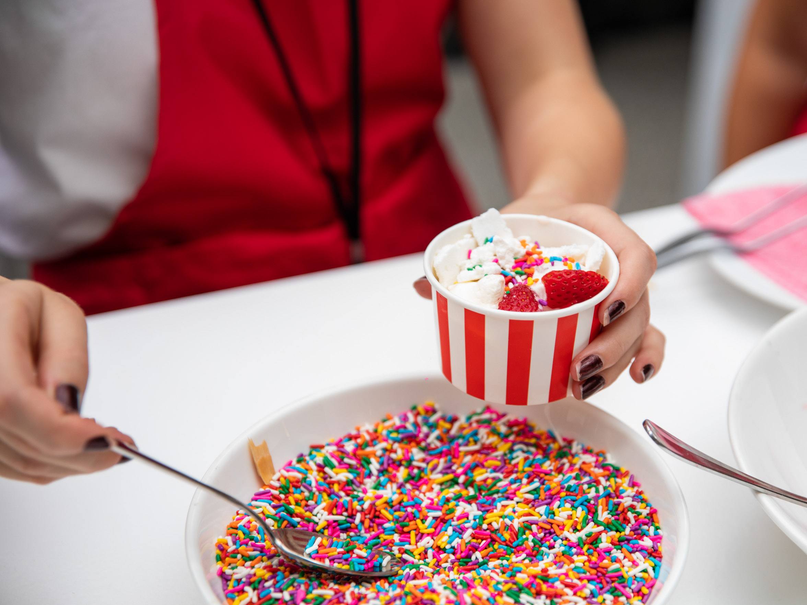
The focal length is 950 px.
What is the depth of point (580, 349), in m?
0.411
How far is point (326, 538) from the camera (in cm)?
39.5
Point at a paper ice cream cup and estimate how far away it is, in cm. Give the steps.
Pixel: (515, 335)
Edges: (467, 393), (585, 230)
Apparent size = √((585 − 467)² + (393 − 230)²) = 201 px
Actual size ≈ 8.6 cm
Distance = focal length × actual size ÷ apparent size = 950 × 8.6 ÷ 201 = 40.6 cm
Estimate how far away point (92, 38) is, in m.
0.530
